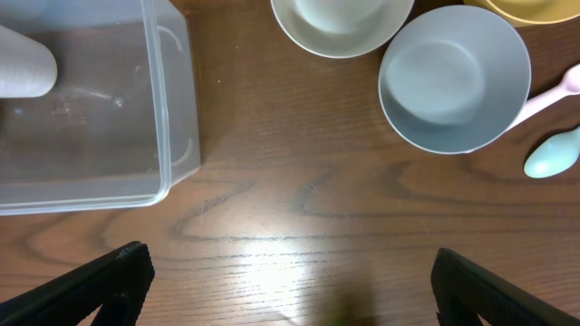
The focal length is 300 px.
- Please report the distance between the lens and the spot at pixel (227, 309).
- approx. 33.3 cm
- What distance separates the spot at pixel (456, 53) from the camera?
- approx. 27.7 cm
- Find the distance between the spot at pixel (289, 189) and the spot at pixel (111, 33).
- approx. 24.6 cm
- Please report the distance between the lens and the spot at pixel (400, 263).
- approx. 30.9 cm
